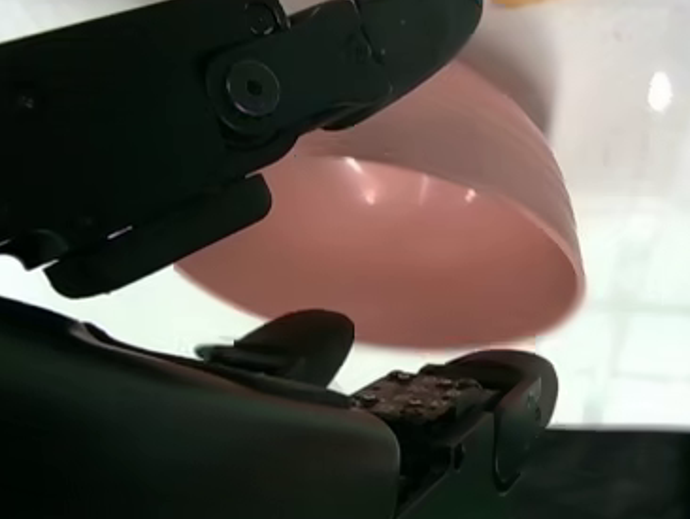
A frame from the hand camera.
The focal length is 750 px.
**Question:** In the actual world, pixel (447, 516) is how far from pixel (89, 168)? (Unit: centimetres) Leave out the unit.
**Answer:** 6.9

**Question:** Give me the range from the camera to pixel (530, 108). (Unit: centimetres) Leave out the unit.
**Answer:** 22.3

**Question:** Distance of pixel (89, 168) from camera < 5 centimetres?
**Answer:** no

